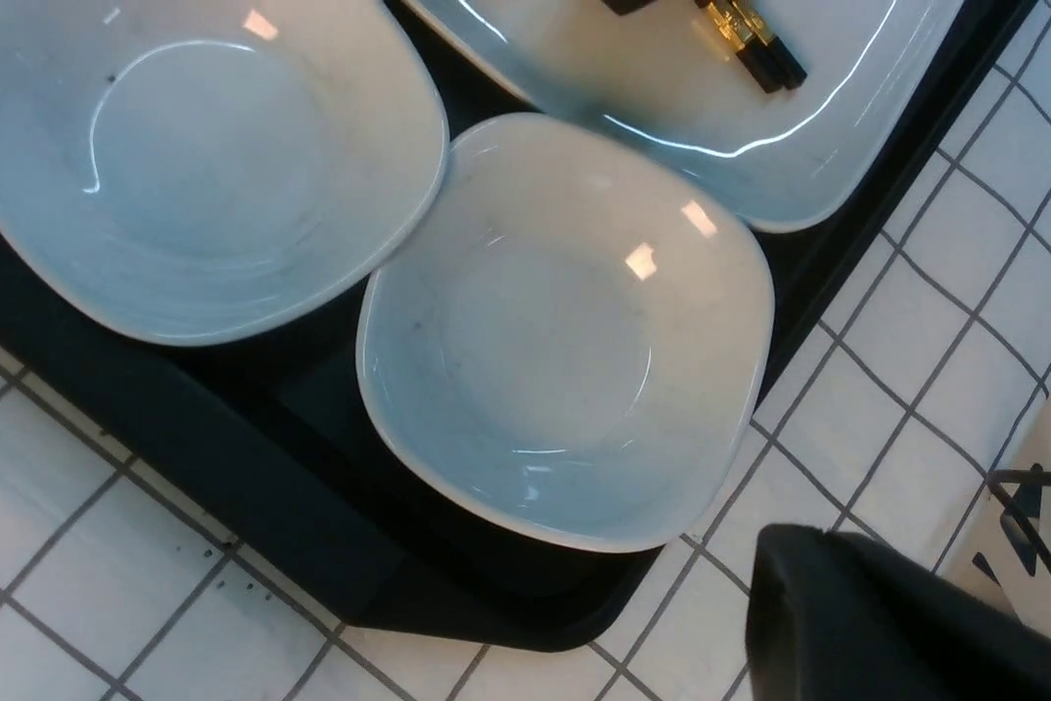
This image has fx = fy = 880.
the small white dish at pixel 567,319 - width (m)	0.121
